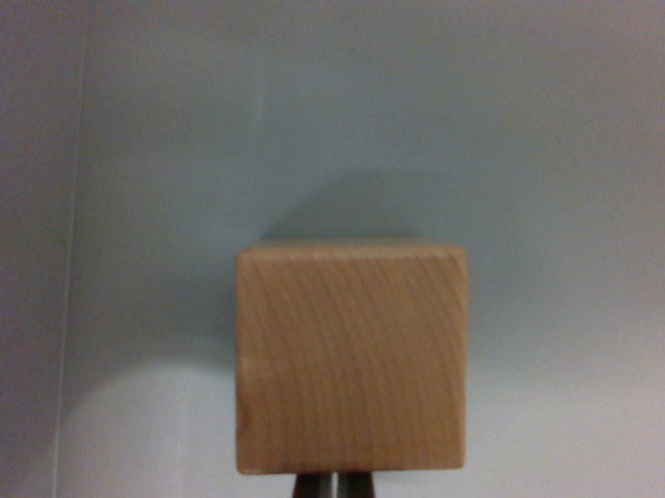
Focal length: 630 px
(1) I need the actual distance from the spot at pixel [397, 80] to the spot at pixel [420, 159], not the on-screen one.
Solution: 2.0 cm
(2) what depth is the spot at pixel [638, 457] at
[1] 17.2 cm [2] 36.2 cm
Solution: [1] 17.2 cm
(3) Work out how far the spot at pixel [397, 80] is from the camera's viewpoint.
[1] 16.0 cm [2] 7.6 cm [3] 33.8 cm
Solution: [1] 16.0 cm
